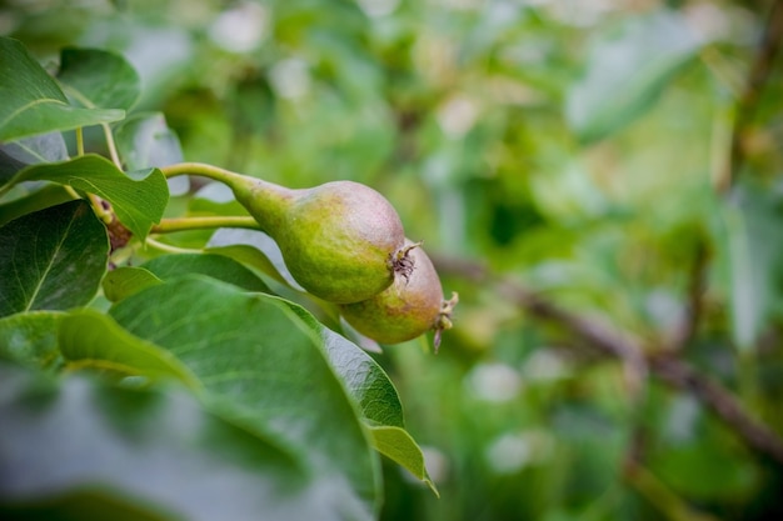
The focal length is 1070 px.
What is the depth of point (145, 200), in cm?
27.8
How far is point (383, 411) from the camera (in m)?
0.268
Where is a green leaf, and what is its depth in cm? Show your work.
Location: (260, 375)
Endpoints: (158, 285), (378, 477)
Apparent size = √((378 - 158)² + (477 - 285)²) = 292 px
True size ≈ 6.4 cm
Depth = focal length × true size / apparent size = 1070 × 6.4 / 292 = 23.5 cm
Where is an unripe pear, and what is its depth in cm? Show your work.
Location: (329, 235)
Endpoints: (228, 183), (403, 272)
Apparent size = √((403 - 228)² + (272 - 183)²) = 196 px
True size ≈ 5.1 cm
Depth = focal length × true size / apparent size = 1070 × 5.1 / 196 = 27.8 cm
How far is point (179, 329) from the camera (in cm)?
24.2
